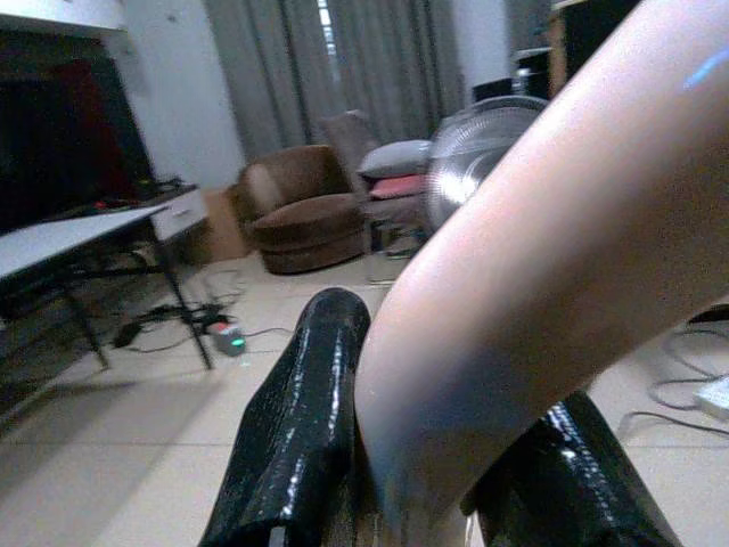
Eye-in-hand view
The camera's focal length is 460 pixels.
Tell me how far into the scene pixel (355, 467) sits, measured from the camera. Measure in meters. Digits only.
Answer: 0.060
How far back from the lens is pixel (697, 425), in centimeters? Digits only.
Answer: 99.8
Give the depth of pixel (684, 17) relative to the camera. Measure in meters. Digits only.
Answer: 0.052
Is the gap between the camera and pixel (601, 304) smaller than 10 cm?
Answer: yep
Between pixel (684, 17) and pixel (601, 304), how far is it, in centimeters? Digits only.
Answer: 3.4
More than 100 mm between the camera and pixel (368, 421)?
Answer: nope
